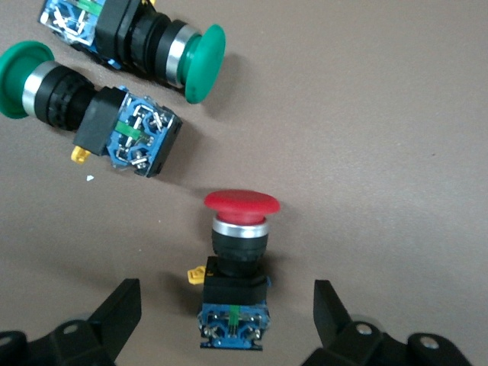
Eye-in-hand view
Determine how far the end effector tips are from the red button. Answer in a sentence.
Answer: Measured at the fingertips, my distance to the red button is 2.3 in.
